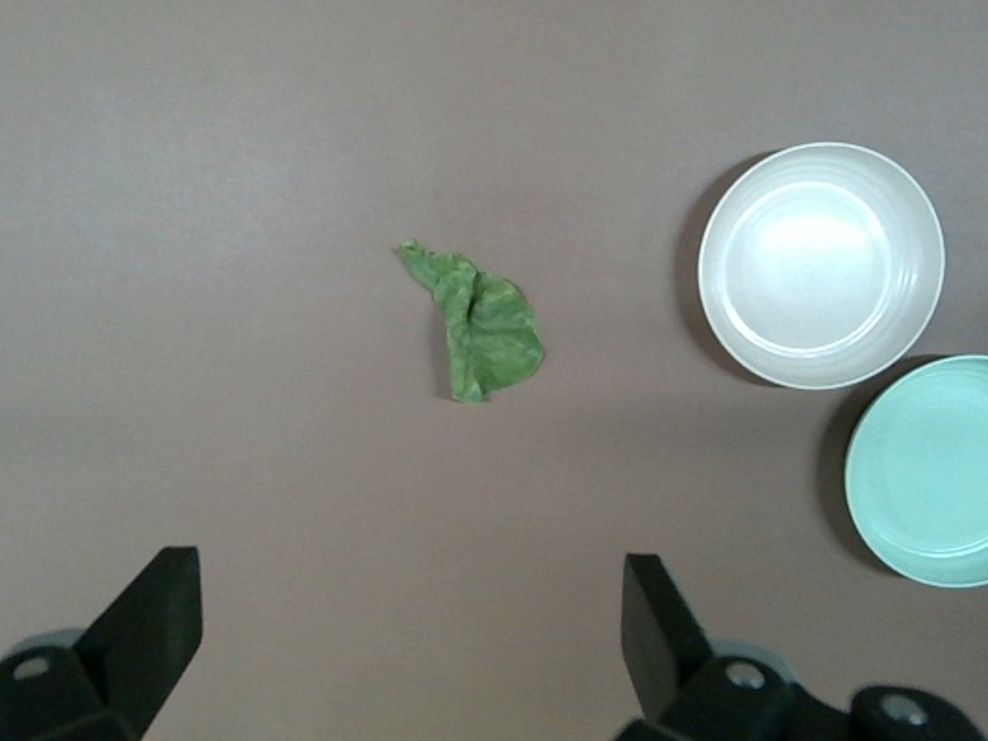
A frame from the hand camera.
For a 0.082 m opening, is the beige plate at (x=822, y=263) narrow enough?
=> No.
Could you estimate how far the beige plate at (x=822, y=263) is from the camera? Measure in metres. Round it.
=> Somewhere near 0.59 m.
Based on this photo, what's the distance between the beige plate at (x=822, y=263) and the mint plate at (x=948, y=469)? Measure in metres. Round it.
=> Looks like 0.21 m.
Please report the distance between the lens and the mint plate at (x=948, y=469). Measure in metres. Round it.
=> It's about 0.61 m away.
